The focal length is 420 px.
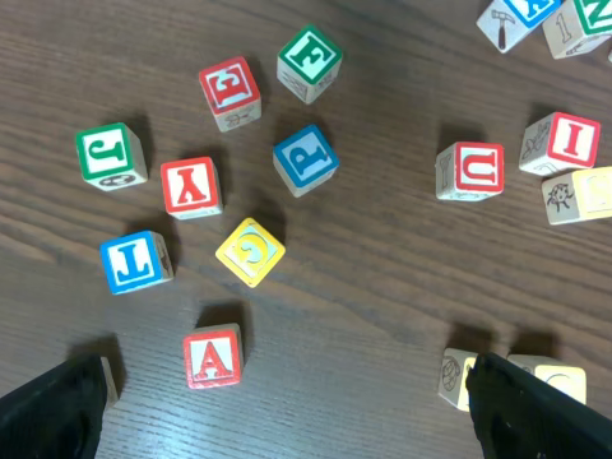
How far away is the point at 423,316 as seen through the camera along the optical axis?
0.272m

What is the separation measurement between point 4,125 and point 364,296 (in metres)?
0.262

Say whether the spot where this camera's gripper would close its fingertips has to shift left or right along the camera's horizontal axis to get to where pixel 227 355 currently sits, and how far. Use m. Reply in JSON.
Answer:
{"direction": "left", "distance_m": 0.038}

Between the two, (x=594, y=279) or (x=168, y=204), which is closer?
(x=168, y=204)

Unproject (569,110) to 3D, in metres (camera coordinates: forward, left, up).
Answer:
(0.296, -0.183, 0.083)

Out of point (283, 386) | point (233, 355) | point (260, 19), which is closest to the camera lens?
point (233, 355)

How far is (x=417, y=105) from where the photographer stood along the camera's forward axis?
287 mm

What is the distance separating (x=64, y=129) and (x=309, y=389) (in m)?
0.233

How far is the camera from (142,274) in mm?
230

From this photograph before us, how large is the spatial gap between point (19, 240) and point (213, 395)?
6.27 inches

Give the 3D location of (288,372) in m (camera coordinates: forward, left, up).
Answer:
(0.262, 0.011, -0.091)

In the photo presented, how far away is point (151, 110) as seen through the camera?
27.1 cm

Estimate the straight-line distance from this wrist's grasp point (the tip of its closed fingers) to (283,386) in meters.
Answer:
0.178

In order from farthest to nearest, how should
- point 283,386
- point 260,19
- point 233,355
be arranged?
point 260,19, point 283,386, point 233,355

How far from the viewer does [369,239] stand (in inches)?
10.81

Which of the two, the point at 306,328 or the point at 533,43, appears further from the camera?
the point at 533,43

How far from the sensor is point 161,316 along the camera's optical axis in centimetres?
25.8

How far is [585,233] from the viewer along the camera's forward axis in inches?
11.33

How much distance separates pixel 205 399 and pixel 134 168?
5.83 inches

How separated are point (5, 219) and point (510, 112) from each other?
0.345 metres

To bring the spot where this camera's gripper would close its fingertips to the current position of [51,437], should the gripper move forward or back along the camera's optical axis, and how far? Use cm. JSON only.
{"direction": "back", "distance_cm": 1.9}

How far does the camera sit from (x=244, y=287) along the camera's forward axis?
0.265 metres

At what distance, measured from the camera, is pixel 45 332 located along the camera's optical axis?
9.87 inches

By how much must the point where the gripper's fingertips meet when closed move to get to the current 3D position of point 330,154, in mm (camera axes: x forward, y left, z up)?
(152, -20, 78)

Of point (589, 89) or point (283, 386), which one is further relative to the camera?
point (589, 89)

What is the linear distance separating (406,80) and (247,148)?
0.389ft

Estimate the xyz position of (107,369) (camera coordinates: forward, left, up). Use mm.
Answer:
(249, 123, -87)
